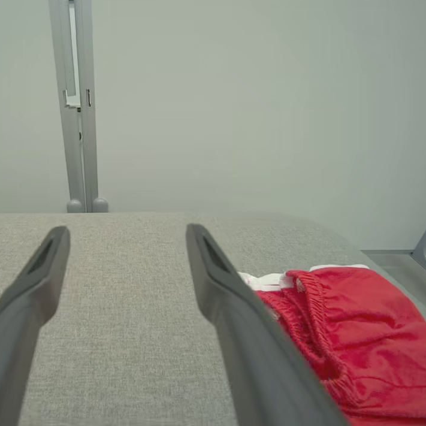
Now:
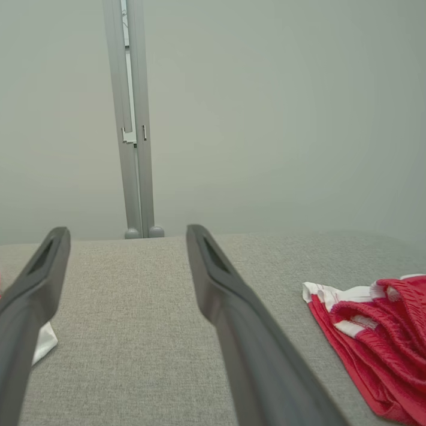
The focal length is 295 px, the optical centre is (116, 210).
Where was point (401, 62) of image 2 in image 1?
[350, 46]
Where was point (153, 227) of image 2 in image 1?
[97, 199]
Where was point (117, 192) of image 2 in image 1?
[59, 161]
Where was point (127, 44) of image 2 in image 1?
out of view
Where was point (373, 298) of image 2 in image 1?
[282, 288]
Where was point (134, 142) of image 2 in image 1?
[78, 107]
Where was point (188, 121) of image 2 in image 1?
[135, 89]
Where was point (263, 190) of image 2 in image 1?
[207, 167]
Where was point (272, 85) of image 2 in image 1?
[223, 58]
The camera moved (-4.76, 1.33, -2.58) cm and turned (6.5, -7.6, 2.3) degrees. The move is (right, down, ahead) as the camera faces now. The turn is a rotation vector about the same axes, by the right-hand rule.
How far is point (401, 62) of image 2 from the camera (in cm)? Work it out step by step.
In image 1: (350, 46)
Lens distortion: too large to triangulate
Estimated depth ≈ 58.6 cm
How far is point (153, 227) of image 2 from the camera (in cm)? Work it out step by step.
In image 1: (97, 199)
Lens distortion: small
Without the rotation = (97, 199) rotated by (-6.5, 7.6, -2.3) degrees = (136, 233)
Parallax in x = 136 - 153 = -17 px
Pixels from centre = 136 - 116 = 20 px
Depth = (focal length * move right - pixels from centre * move ahead) / parallax = (295 * (-4.76) - 20 * (-2.58)) / (-17) = (-1404.2 - (-51.6)) / (-17) = -1352.6 / (-17) = 79.6 cm
